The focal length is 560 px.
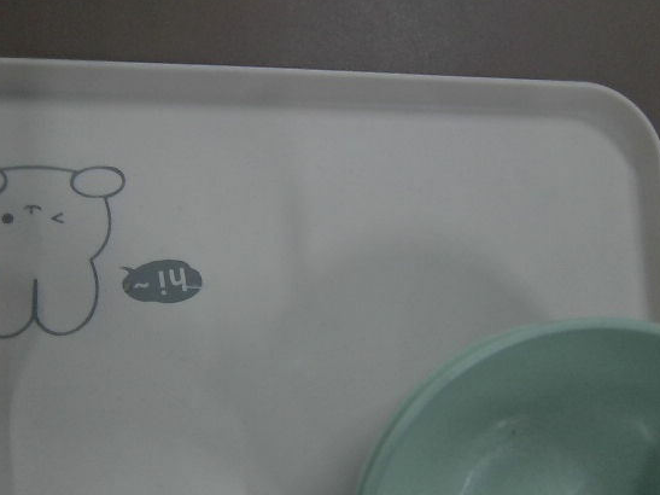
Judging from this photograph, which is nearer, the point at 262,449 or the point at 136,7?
the point at 262,449

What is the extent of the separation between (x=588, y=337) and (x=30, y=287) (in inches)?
7.46

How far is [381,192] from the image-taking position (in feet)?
0.743

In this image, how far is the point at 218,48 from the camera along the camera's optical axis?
8.91 inches

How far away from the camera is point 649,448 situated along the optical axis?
0.625 ft

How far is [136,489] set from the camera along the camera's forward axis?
19.3 cm

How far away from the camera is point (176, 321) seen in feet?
0.674

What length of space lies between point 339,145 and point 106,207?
0.093 meters

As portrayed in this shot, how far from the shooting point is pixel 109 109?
0.703ft

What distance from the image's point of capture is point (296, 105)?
0.226m

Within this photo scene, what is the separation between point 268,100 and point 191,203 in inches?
2.02

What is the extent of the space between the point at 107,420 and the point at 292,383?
0.067 meters

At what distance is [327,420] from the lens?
20.8 cm

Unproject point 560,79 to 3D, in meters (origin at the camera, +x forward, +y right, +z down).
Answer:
(0.250, 0.100, -0.073)

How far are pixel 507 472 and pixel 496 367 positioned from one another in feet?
0.159

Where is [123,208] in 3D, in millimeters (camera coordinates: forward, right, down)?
(209, -77, -15)

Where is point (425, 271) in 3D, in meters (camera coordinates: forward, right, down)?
(0.224, 0.038, 0.009)

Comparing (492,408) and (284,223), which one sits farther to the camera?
(284,223)

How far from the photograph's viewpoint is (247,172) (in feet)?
0.719

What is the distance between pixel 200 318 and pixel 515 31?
0.181 meters

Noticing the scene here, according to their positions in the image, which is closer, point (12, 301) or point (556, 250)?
point (12, 301)
